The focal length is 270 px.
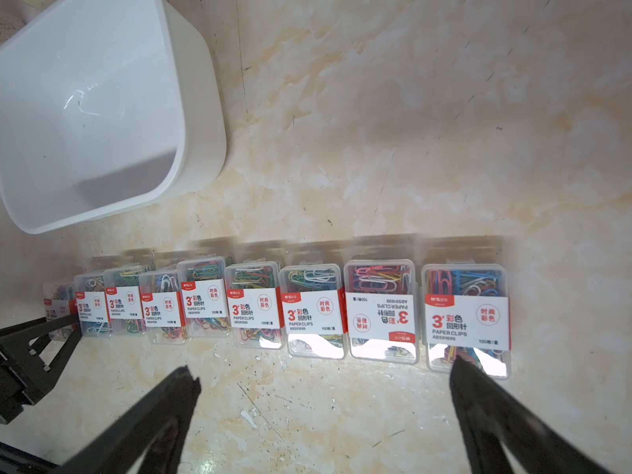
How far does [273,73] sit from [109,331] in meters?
0.314

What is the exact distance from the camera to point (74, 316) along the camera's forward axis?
0.323 m

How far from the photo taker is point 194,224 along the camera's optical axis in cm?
28.0

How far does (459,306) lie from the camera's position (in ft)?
0.566

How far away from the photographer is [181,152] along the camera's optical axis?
19.2cm

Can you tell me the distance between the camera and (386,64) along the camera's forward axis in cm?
19.7

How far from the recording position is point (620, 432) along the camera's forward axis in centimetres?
17.0

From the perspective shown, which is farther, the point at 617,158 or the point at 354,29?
the point at 354,29

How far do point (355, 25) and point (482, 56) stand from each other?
95 mm

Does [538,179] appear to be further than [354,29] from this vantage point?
No

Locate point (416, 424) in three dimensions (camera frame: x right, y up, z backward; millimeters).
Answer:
(83, -143, -218)

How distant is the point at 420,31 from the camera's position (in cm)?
18.6

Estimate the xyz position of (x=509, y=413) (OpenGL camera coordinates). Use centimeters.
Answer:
(5.1, -4.3, -6.9)

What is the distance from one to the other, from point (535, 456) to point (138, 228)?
1.177 ft

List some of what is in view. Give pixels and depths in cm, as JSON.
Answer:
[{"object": "white storage box", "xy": [198, 123], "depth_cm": 20.6}]

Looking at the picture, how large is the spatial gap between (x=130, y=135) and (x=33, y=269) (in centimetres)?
26.6

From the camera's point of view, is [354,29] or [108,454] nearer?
[108,454]

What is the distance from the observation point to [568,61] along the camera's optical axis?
15.9 centimetres
